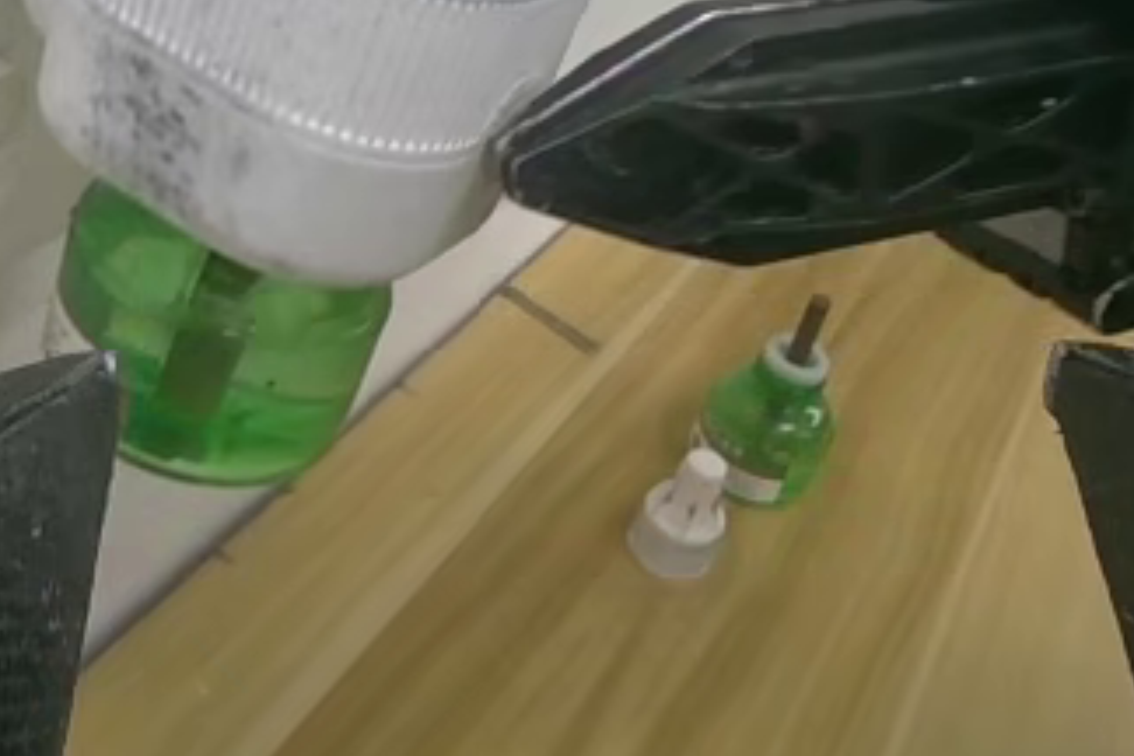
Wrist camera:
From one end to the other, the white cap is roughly 4.3 cm.
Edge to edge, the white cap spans 2.6 cm.
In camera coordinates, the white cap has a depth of 42.3 cm.
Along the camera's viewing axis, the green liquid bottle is 13.7 cm out.
